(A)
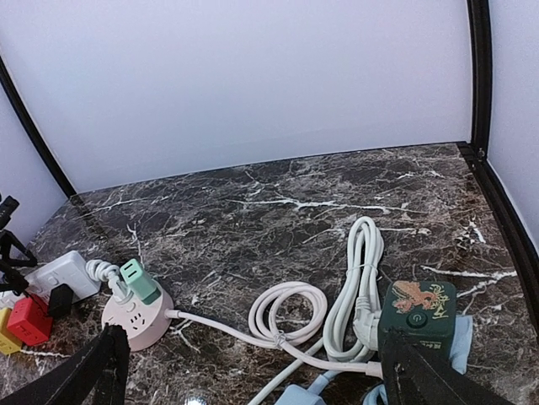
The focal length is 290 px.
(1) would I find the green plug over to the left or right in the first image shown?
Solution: left
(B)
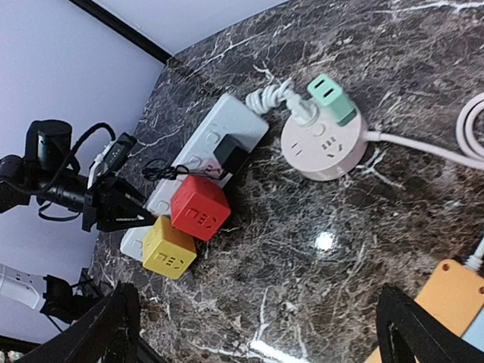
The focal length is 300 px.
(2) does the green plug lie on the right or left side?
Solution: right
